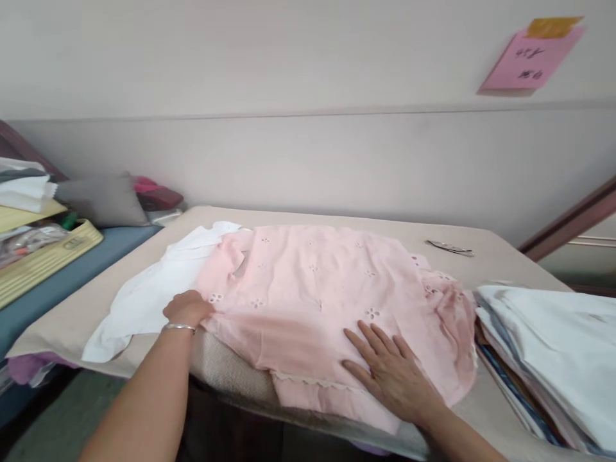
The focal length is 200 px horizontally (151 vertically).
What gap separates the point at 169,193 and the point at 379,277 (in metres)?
0.960

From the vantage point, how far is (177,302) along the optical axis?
36.5 centimetres

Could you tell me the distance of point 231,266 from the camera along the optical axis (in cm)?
57.1

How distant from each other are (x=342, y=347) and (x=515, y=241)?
992mm

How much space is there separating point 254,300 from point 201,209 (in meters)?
0.663

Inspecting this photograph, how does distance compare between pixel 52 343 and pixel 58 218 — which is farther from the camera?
pixel 58 218

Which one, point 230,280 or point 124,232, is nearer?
point 230,280

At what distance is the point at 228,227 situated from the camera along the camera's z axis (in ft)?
2.482

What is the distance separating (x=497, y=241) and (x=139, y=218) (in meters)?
1.395

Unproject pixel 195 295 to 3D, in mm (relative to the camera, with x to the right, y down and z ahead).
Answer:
(-237, 184, 386)

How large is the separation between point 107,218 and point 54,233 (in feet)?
0.740

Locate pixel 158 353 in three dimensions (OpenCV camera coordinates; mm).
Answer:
(-220, 245, 257)

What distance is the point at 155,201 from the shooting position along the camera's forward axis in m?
0.813

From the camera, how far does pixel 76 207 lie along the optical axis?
60.2cm

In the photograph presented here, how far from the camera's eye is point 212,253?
59.2cm

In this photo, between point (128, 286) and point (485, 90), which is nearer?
point (128, 286)

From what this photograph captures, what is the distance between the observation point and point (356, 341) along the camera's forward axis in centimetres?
44.9

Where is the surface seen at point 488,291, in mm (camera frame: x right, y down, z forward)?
(377, 177, 554)

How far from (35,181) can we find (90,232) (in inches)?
9.97

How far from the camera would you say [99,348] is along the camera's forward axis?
1.026 feet

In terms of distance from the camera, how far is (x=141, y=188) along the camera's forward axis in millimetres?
783
